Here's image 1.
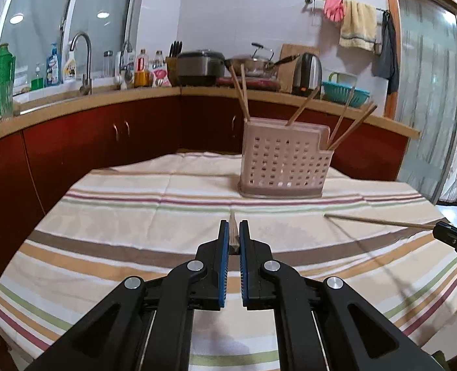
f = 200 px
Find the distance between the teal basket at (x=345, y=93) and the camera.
32.7 in

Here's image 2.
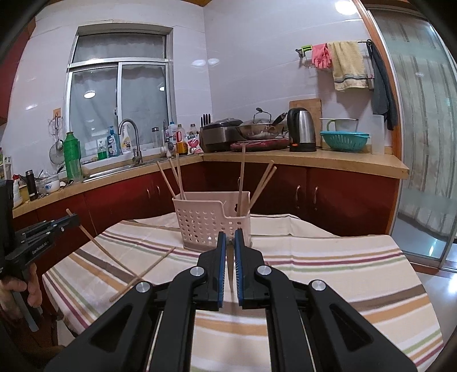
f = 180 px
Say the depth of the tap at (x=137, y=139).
47.8 in

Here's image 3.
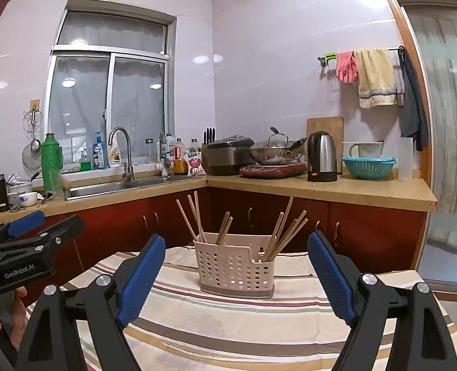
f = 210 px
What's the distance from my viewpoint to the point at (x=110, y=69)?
51.3 in

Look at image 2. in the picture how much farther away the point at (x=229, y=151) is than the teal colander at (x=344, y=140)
18.5 in

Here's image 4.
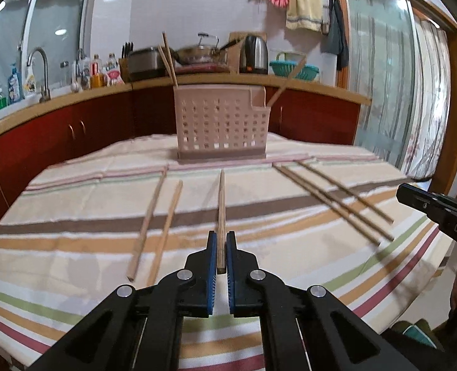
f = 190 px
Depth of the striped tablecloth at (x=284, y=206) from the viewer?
10.1 in

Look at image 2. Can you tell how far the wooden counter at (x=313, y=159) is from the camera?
24.0 in

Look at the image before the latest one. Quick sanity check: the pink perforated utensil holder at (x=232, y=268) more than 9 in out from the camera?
yes

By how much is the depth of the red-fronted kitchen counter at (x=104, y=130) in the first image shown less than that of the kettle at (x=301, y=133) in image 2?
6.0 in

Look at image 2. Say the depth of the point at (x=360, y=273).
10.7 in

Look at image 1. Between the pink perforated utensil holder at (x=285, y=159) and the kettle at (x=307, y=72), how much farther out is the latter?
15.9 in

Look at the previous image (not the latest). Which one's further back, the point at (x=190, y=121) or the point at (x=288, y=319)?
the point at (x=190, y=121)

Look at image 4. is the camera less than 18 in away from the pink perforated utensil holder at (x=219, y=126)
yes

